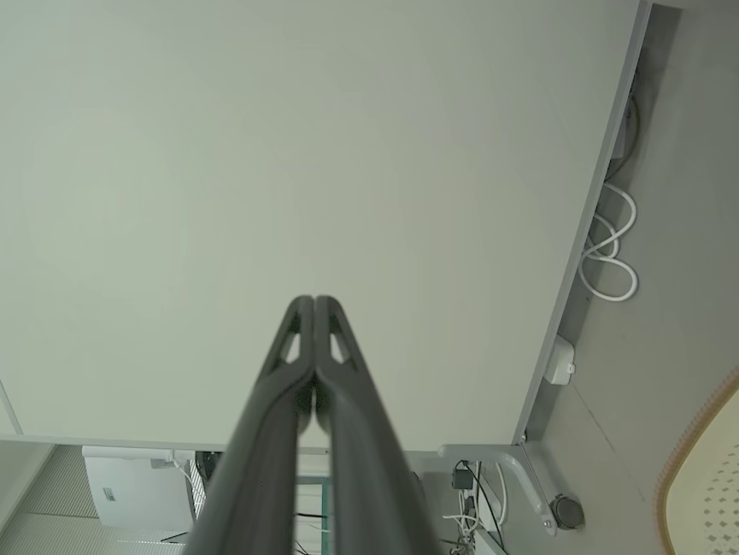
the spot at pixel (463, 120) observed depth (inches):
26
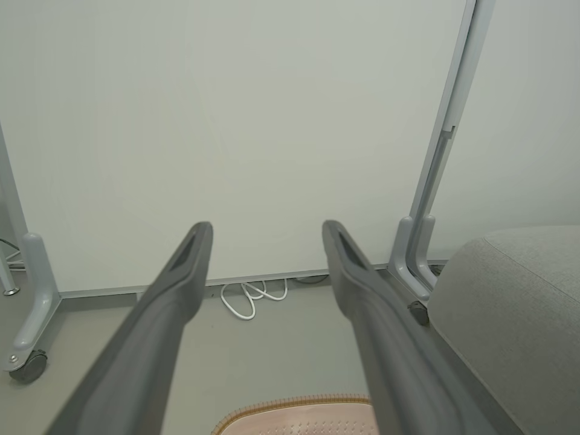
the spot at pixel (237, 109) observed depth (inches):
24
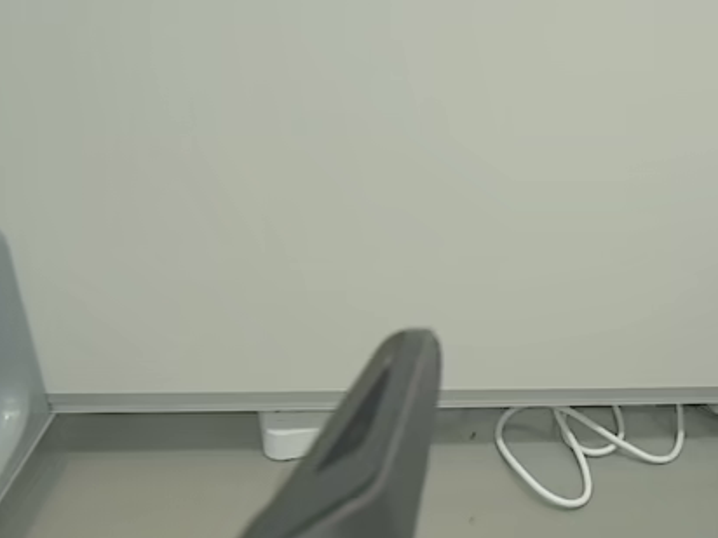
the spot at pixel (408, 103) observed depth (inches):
27
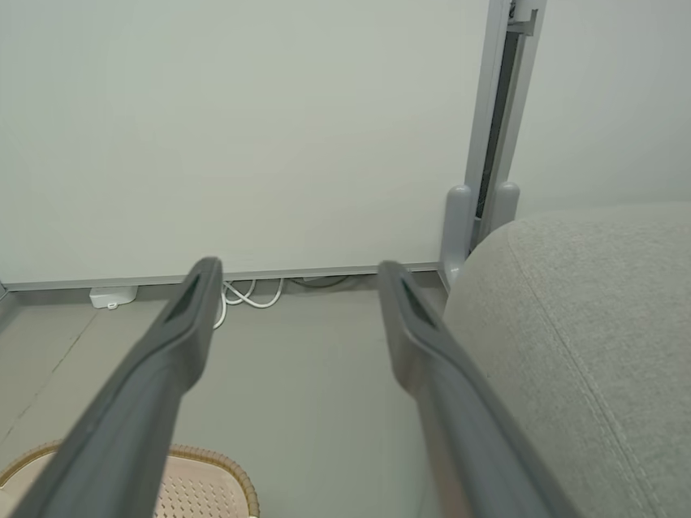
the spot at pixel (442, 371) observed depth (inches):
3
